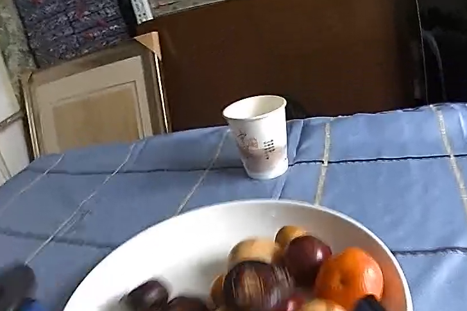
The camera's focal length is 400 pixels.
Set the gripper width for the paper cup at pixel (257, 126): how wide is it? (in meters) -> 0.059
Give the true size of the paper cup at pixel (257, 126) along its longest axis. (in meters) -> 0.101
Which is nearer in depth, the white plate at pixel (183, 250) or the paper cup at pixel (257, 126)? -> white plate
